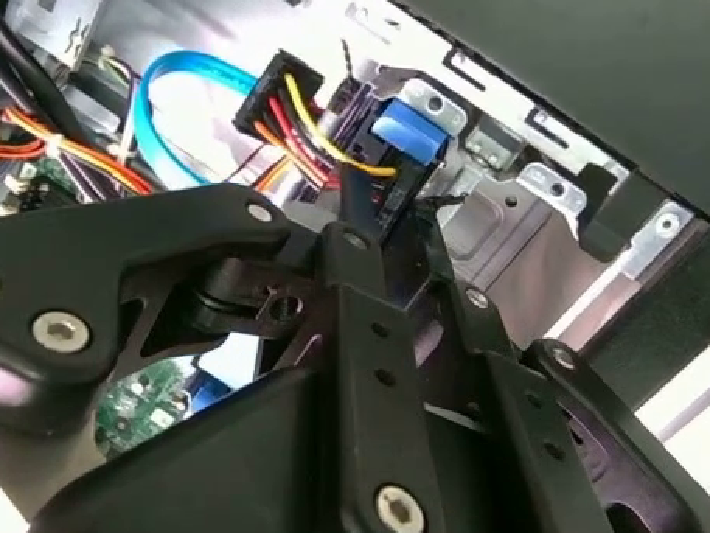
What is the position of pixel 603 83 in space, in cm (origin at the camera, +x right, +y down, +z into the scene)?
(5.1, -3.8, 12.7)

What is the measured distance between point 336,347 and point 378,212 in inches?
2.91

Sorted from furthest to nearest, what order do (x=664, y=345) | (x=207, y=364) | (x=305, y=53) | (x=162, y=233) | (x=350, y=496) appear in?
(x=305, y=53) > (x=207, y=364) > (x=664, y=345) > (x=162, y=233) > (x=350, y=496)

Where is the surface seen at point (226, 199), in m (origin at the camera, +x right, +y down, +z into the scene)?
(-0.023, -0.012, 0.110)

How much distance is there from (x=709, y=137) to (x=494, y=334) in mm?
61

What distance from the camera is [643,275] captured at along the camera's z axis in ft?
0.475

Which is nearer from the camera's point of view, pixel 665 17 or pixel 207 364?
pixel 665 17

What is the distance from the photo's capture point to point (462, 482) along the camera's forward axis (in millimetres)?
83

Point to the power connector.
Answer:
(291, 101)

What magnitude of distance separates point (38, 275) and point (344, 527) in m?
0.046

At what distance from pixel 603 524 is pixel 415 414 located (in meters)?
0.026

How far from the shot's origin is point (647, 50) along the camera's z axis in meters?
0.123

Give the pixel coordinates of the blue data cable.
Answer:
(145,112)

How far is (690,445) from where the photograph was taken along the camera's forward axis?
0.347 meters

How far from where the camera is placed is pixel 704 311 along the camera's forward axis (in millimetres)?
139

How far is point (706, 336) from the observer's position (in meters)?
0.141

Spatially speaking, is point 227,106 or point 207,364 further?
point 227,106

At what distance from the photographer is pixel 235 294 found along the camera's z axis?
0.111m

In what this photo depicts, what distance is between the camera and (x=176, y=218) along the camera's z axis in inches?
3.83
